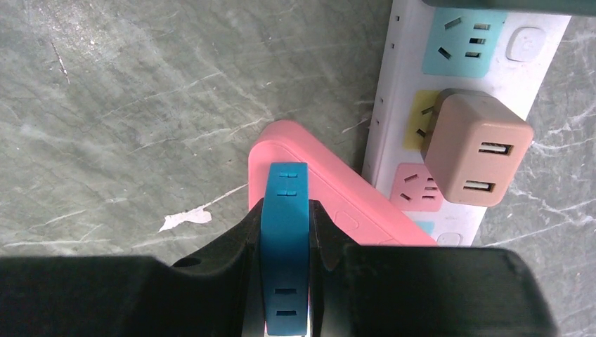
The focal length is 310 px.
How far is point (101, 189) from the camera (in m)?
0.17
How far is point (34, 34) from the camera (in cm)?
13.2
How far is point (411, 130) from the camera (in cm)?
16.6
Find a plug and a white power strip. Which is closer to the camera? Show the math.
Plug: pixel (478, 136), depth ≈ 12.2 cm
White power strip: pixel (512, 81), depth ≈ 15.3 cm
Compare the depths: 12.2 < 15.3
Closer to the camera: plug
